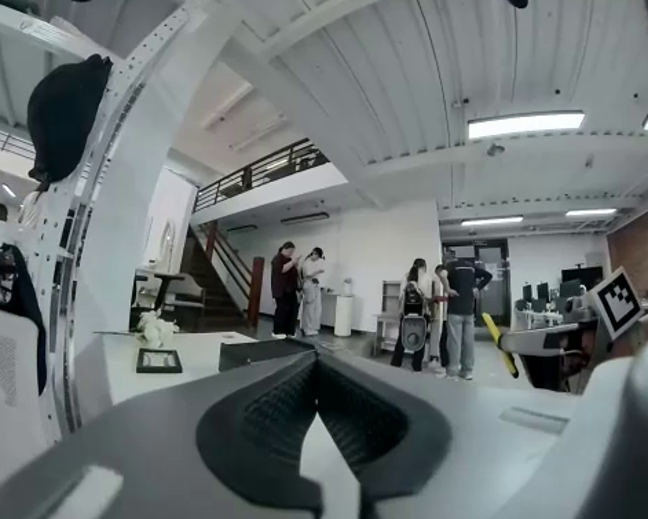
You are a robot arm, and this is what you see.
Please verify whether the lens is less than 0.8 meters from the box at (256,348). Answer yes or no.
yes
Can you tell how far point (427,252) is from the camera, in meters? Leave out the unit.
3.416
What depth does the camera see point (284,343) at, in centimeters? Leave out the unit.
61.7
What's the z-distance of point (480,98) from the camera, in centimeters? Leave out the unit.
145.8
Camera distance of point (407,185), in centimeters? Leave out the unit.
327.2
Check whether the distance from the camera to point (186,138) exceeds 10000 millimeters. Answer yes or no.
no
